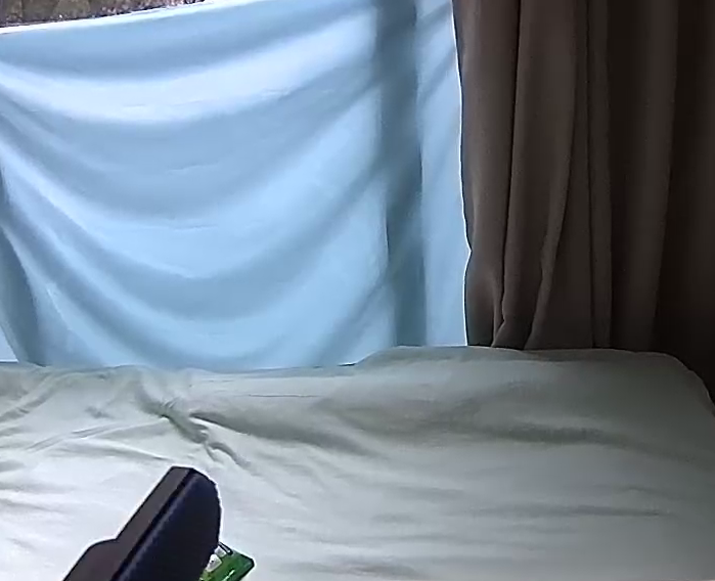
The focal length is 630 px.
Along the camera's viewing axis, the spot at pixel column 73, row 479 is 850 millimeters out.
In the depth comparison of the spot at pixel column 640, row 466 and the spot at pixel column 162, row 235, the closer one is the spot at pixel column 640, row 466.
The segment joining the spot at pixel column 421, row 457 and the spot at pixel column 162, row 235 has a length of 706 millimeters.
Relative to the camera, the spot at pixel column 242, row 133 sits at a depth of 1114 millimeters.
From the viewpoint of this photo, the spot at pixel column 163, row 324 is 1308 millimeters away.
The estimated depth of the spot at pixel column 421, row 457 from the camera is 819 millimeters.
